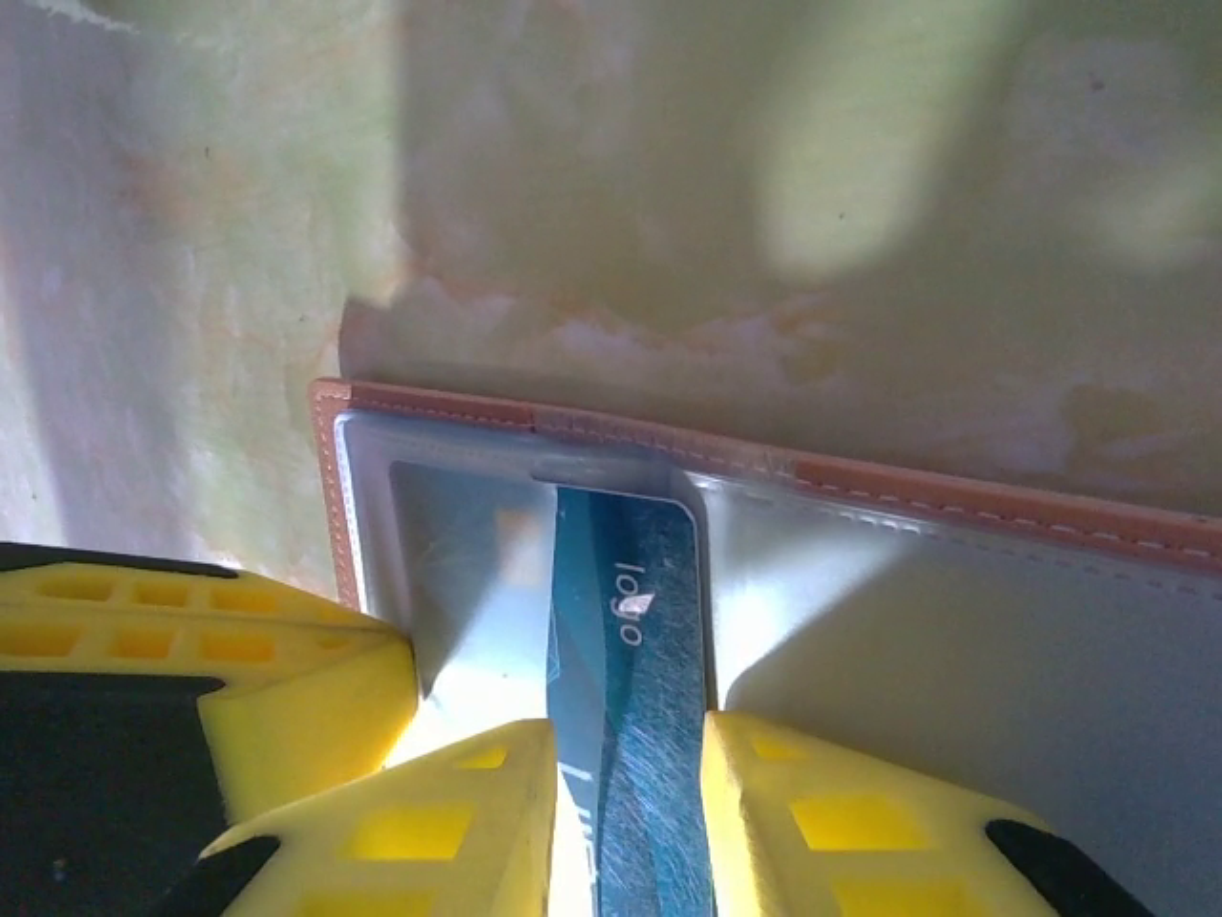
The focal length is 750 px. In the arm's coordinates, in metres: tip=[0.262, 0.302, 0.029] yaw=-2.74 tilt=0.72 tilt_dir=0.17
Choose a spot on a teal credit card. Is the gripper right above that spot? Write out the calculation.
Teal credit card: pixel (615, 612)
Going straight down, the gripper lands at: (691, 703)
Gap right in the picture: about -0.013 m
Gap up in the picture: about 0.011 m
Picture right, in the arm's axes = (cos(yaw), sin(yaw)) = (cos(-2.74), sin(-2.74)) = (-0.920, -0.391)
Picture up, in the arm's axes = (-sin(yaw), cos(yaw)) = (0.391, -0.920)
Move = gap right * picture right + gap up * picture up = -0.013 * (-0.920, -0.391) + 0.011 * (0.391, -0.920) = (0.016, -0.005) m
Target = tip + move = (0.262, 0.302) + (0.016, -0.005) = (0.278, 0.297) m
Distance to move = sqrt(0.016^2 + (-0.005)^2) = 0.017 m
Lined up (within 0.02 m)? 0.017 < 0.02, so yes
